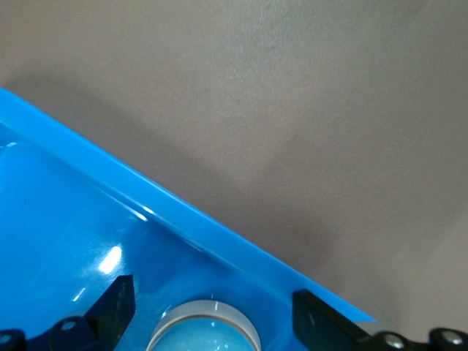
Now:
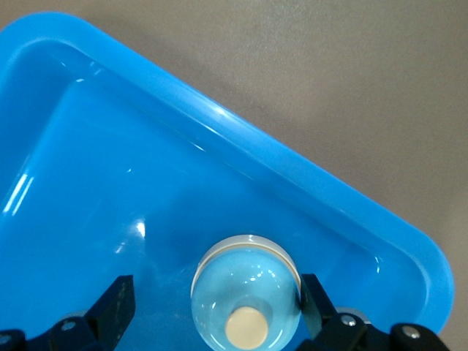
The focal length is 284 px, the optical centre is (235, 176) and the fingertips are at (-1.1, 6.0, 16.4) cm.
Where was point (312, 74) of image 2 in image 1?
[265, 140]
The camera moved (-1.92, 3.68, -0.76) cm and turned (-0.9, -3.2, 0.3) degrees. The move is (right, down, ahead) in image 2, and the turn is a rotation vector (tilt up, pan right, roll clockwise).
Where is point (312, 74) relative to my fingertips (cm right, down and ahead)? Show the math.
Same point in image 1: (265, 140)
Lens distortion: small
Corrected for the turn = (265, 140) rotated by (0.9, 3.2, -0.3) degrees = (281, 135)
Shift in y = 135 - 74 = 61 px
Pixels from centre = 135 - 176 = -41 px
Depth = (focal length × move down - pixels from centre × move ahead) / shift = (284 × 3.68 - (-41) × (-0.76)) / 61 = (1045.12 - 31.16) / 61 = 1013.96 / 61 = 16.6 cm
Right of the camera = (x - centre x) × depth / focal length = (312 - 235) × 16.6 / 284 = 4.5 cm
Down from the camera = (y - centre y) × depth / focal length = (74 - 176) × 16.6 / 284 = -6.0 cm
Offset = (right, down, depth) - fingertips = (4.5, -6.0, 16.6) - (-1.1, 6.0, 16.4) = (5.6, -12.0, 0.2) cm
Between the fingers? no
